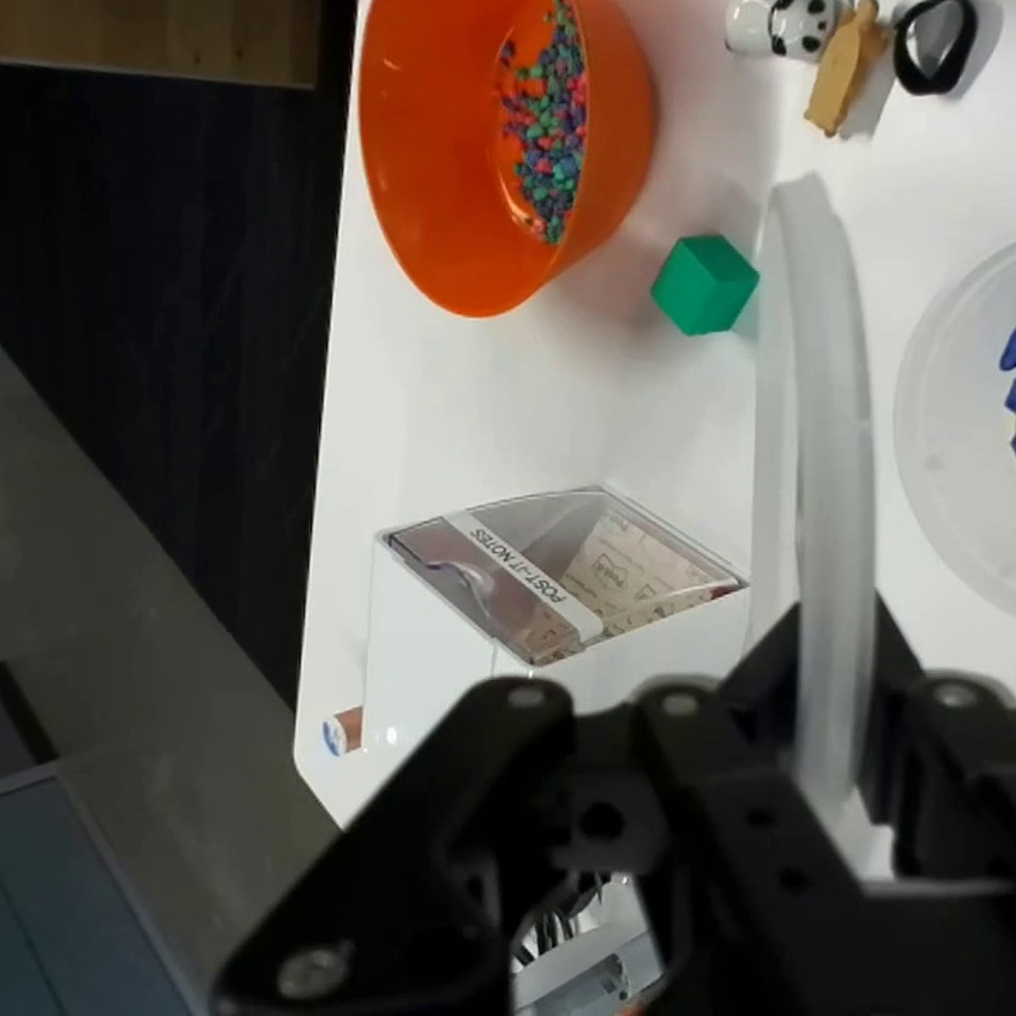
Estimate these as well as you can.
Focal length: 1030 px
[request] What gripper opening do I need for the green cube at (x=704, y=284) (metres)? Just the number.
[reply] 0.040
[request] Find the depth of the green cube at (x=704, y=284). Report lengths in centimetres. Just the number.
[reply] 42.7
